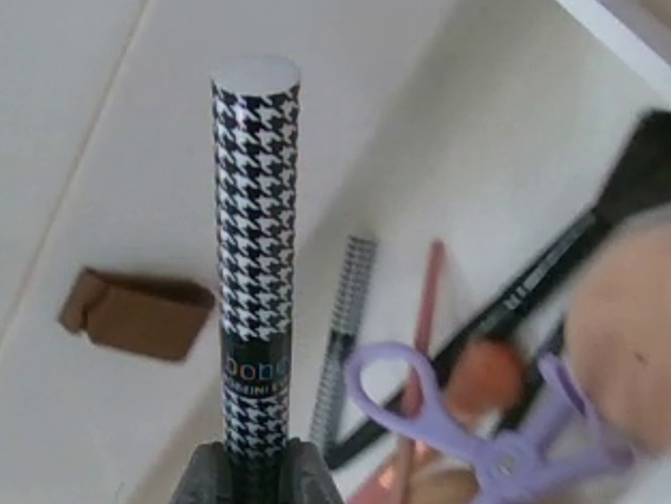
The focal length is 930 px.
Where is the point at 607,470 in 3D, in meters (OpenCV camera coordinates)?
(0.069, 0.056, 0.236)

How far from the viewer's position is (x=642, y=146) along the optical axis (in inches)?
9.31

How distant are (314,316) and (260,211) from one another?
0.247 metres

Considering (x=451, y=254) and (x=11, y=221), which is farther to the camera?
(x=451, y=254)

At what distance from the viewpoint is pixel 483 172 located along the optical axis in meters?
0.302

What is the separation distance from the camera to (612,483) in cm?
25.8

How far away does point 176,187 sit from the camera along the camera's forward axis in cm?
22.3

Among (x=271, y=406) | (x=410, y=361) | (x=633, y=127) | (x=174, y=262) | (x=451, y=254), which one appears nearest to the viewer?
(x=271, y=406)

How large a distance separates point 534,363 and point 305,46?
11.9cm

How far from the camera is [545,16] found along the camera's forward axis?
0.287 metres

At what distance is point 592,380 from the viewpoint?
246mm

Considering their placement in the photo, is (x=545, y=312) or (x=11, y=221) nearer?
(x=11, y=221)

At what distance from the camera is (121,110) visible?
0.200 m

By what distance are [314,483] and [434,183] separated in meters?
0.208

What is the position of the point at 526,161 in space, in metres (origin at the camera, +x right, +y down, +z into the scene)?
(0.058, -0.027, 0.290)

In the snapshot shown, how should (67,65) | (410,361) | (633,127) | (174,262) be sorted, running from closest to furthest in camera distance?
(67,65) → (174,262) → (633,127) → (410,361)

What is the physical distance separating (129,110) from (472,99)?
5.44 inches

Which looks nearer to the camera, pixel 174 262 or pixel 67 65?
pixel 67 65

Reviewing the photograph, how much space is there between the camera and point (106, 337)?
0.779 feet

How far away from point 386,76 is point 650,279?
85 millimetres

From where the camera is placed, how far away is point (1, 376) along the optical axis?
24.0 centimetres

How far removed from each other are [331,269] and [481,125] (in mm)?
78

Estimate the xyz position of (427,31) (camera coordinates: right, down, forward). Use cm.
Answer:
(2.2, -5.2, 22.9)
